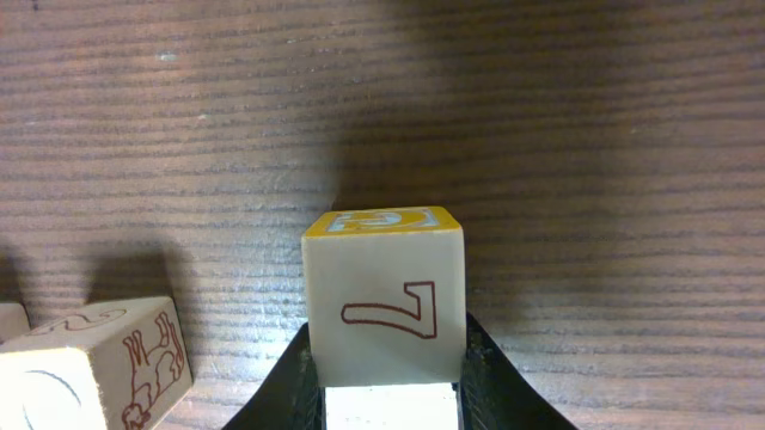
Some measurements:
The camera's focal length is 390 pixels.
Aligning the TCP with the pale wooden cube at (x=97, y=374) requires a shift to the left.
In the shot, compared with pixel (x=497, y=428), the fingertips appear higher.
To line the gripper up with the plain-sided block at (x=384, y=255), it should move 0.1 cm to the right and 3.1 cm up.
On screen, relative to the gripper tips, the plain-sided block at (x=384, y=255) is higher.
